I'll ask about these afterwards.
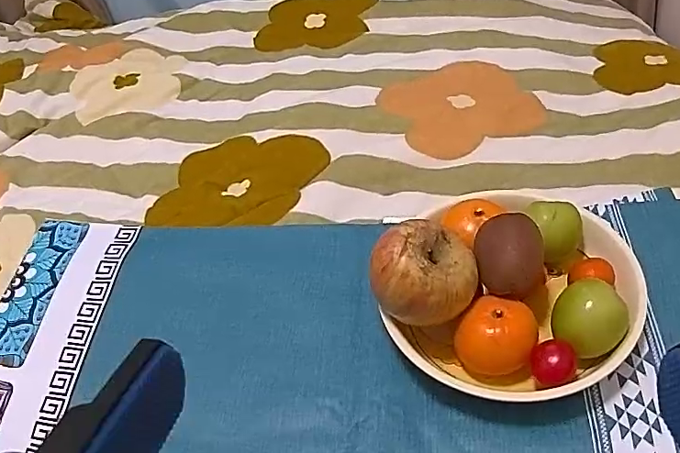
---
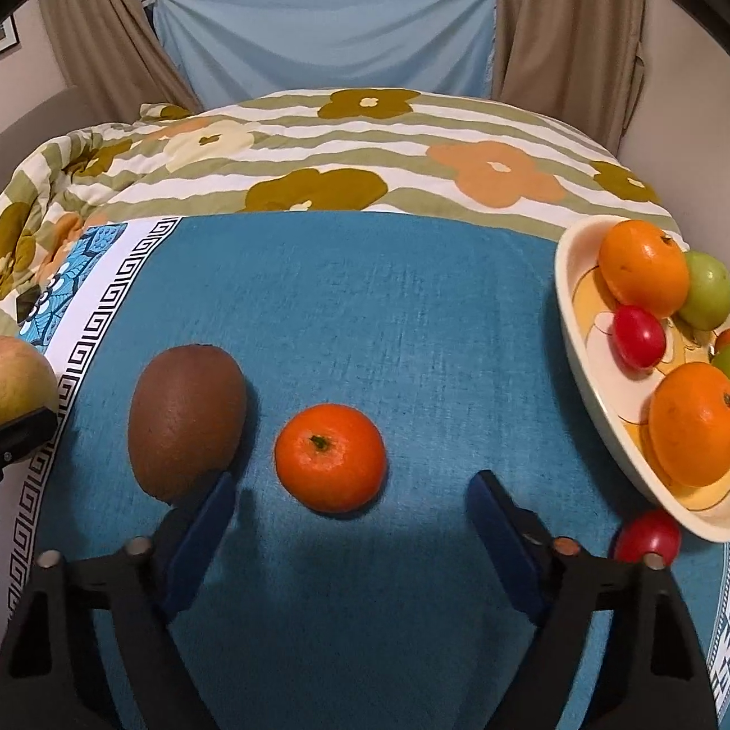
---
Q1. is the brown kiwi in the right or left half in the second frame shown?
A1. left

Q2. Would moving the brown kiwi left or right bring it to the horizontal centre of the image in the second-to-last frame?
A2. left

